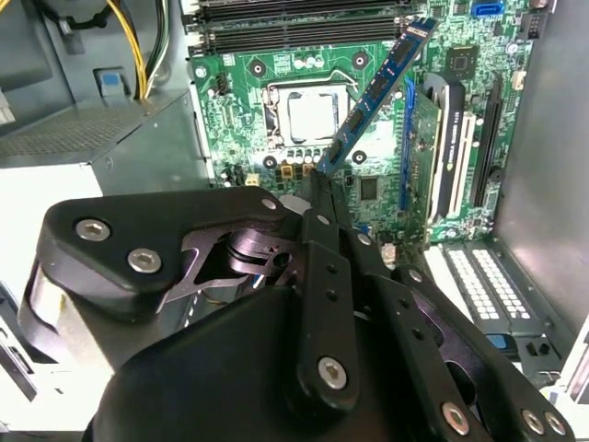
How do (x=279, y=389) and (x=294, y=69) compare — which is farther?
(x=294, y=69)

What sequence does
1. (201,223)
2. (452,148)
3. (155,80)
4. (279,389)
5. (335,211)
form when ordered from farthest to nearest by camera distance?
1. (155,80)
2. (452,148)
3. (335,211)
4. (201,223)
5. (279,389)

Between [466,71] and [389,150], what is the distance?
0.08 metres

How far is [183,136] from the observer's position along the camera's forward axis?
273mm

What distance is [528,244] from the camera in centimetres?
27.7

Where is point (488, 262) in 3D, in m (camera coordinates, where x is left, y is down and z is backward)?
(-0.167, 0.038, -0.310)

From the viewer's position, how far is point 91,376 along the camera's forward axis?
2.78 inches

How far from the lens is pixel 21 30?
246mm

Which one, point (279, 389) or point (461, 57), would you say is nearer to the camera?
point (279, 389)

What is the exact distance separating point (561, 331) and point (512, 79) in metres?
0.18

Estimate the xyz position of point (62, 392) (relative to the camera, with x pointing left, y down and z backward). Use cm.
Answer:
(15.0, 11.3, -23.4)

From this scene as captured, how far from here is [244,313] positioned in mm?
76

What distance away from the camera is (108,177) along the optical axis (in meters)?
0.17

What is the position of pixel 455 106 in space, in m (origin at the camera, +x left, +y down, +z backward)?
(-0.093, -0.065, -0.208)

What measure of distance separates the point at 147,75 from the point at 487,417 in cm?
27.9

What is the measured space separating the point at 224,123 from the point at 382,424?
263 mm

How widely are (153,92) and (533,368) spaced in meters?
0.33

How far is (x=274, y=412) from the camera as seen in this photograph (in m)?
0.06

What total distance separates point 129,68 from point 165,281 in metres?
0.27

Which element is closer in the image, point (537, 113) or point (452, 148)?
point (452, 148)

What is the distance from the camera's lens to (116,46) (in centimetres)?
27.5

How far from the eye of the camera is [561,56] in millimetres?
226

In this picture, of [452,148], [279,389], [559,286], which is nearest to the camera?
[279,389]
